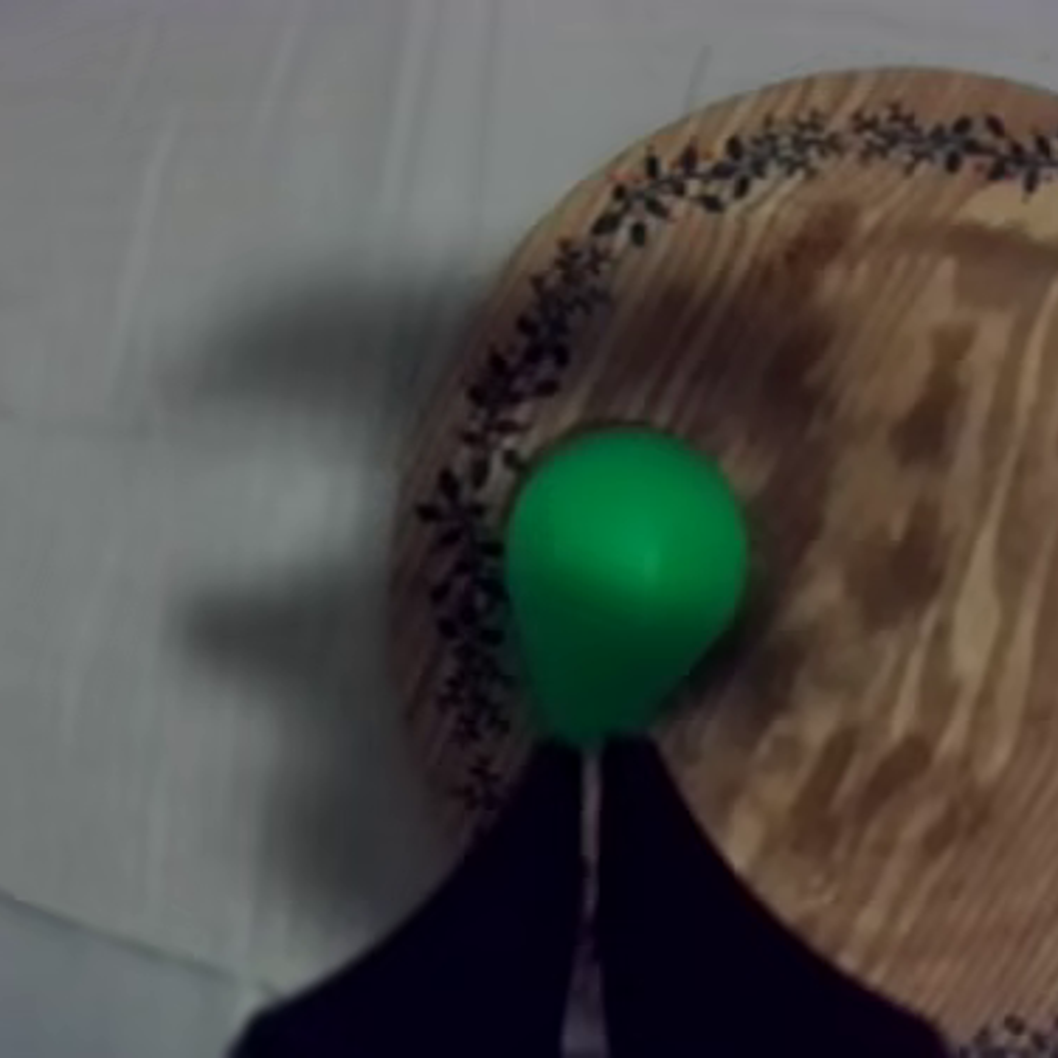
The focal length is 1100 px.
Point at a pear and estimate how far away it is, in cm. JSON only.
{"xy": [626, 572], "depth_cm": 25.4}
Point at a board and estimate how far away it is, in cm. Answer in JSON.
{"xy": [1036, 507], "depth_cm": 30.0}
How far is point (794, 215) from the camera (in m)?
0.301
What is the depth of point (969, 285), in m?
0.303
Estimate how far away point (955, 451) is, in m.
0.302
